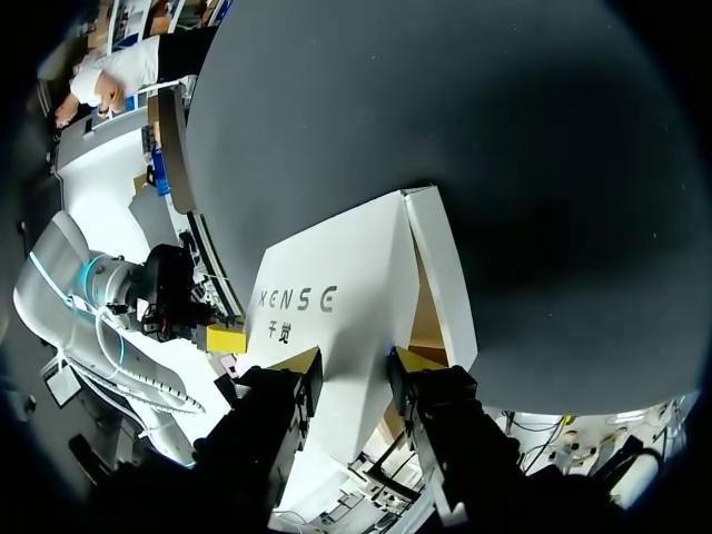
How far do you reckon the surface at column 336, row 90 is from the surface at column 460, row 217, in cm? My estimate is 14.2 centimeters.
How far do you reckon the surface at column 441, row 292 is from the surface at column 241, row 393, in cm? My estimate is 11.3 centimeters.
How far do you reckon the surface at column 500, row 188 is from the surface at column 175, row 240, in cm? My estimate is 311.4 centimeters.
